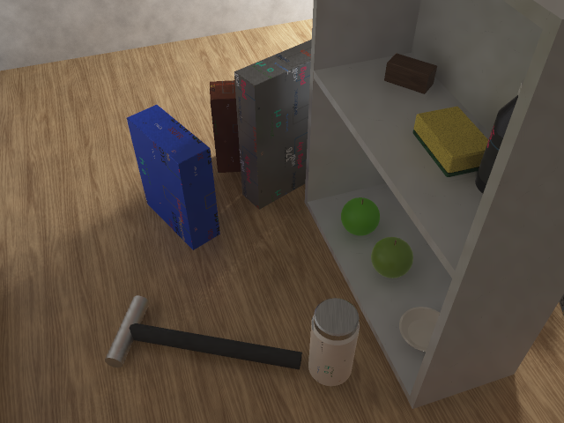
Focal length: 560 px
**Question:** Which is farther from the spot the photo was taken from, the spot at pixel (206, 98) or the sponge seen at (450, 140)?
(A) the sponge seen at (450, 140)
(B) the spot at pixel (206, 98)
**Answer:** B

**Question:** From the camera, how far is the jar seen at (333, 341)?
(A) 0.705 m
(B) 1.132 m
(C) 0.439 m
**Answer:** A

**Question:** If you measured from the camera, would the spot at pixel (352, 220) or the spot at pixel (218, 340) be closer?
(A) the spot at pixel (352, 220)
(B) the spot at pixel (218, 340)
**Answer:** B

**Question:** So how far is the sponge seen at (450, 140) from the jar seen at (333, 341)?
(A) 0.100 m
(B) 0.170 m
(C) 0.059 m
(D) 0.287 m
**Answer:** D

